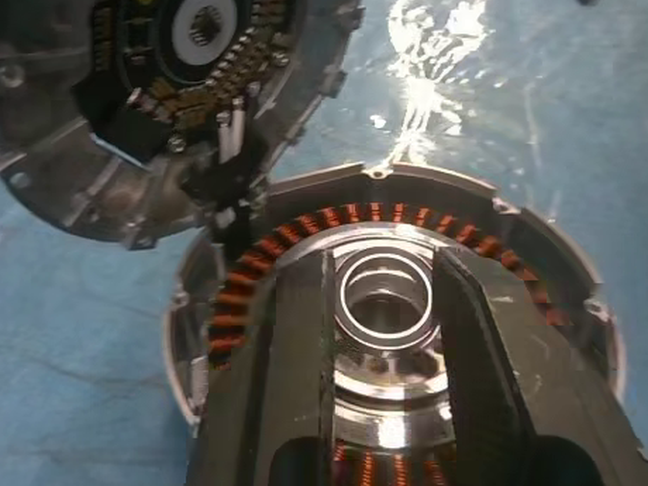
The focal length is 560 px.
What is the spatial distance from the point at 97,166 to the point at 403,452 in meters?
0.075

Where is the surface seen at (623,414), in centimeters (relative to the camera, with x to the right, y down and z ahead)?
(3.3, 1.9, 6.2)

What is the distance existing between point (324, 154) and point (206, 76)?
99 millimetres

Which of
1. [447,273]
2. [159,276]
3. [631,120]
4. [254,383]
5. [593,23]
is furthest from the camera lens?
[593,23]

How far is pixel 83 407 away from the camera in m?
0.135

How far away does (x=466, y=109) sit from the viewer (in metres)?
0.234

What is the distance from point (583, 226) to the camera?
0.179m

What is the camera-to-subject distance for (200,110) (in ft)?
0.381

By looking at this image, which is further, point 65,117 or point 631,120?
point 631,120

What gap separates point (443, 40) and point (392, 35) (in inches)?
1.03

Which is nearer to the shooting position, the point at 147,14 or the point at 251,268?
the point at 147,14

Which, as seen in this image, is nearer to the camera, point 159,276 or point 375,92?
point 159,276

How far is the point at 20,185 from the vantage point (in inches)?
3.41

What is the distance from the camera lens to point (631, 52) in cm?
27.0

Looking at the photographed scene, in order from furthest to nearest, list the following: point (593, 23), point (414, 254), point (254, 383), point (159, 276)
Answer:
point (593, 23) → point (159, 276) → point (414, 254) → point (254, 383)

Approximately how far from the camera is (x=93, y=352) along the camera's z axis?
0.479 ft

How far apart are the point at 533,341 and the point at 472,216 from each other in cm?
6.7

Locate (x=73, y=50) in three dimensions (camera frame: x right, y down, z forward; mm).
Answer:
(-39, -30, 85)

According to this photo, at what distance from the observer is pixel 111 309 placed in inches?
6.16

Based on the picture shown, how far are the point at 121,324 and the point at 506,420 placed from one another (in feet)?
0.384

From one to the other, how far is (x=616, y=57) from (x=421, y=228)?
0.680 ft

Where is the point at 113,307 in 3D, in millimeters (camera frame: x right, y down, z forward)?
(-59, 18, 157)

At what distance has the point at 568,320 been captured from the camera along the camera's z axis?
0.124 m
